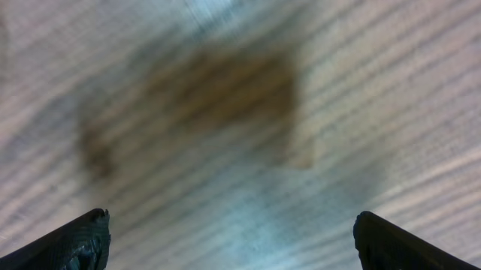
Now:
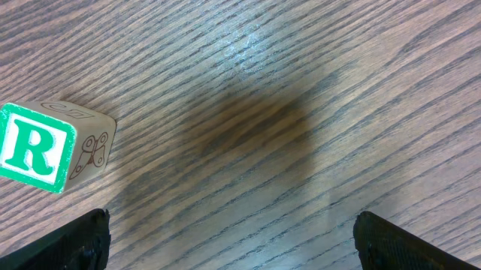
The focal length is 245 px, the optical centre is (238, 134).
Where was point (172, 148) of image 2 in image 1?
[88, 64]
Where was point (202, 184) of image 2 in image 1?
[131, 110]
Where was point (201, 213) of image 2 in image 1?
[132, 145]
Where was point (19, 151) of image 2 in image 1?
out of view
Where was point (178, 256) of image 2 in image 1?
[111, 196]
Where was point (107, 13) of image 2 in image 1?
out of view
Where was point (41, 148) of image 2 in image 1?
out of view
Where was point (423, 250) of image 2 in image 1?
on the gripper
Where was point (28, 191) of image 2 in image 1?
out of view
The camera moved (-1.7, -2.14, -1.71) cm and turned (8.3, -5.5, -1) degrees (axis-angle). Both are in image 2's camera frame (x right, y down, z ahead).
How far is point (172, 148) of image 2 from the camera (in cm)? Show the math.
In image 1: (88, 64)
Lens distortion: small
With the camera's turn undone = (88, 64) rotated by (-8.3, 5.5, 1) degrees = (123, 101)
Shift in x = 123 - 172 = -49 px
Pixels from centre = 123 - 238 = -115 px
Depth = (focal length * move right - pixels from centre * move ahead) / shift = (245 * (-1.7) - (-115) * (-1.71)) / (-49) = (-416.5 - 196.65) / (-49) = -613.15 / (-49) = 12.5 cm
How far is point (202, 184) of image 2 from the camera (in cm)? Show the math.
In image 1: (131, 110)
Lens distortion: small
With the camera's turn undone = (131, 110) rotated by (-8.3, 5.5, 1) degrees = (158, 144)
Shift in x = 158 - 202 = -44 px
Pixels from centre = 158 - 238 = -80 px
Depth = (focal length * move right - pixels from centre * move ahead) / shift = (245 * (-1.7) - (-80) * (-1.71)) / (-44) = (-416.5 - 136.8) / (-44) = -553.3 / (-44) = 12.6 cm
